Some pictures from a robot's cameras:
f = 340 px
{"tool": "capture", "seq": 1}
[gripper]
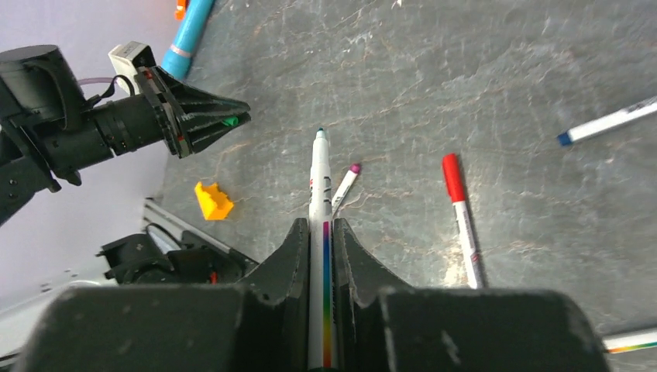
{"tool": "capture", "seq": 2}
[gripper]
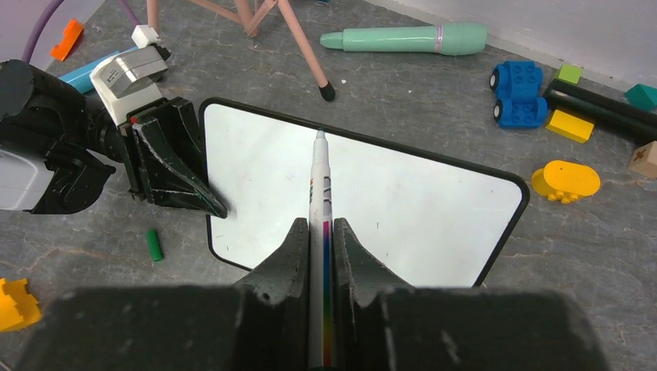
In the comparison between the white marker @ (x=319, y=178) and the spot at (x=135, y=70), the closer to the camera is the white marker @ (x=319, y=178).
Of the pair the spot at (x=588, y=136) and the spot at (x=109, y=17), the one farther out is the spot at (x=109, y=17).
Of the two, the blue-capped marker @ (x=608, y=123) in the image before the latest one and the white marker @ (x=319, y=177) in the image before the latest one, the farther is the blue-capped marker.
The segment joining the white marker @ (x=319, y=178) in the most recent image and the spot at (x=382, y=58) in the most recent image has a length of 40.4 cm.
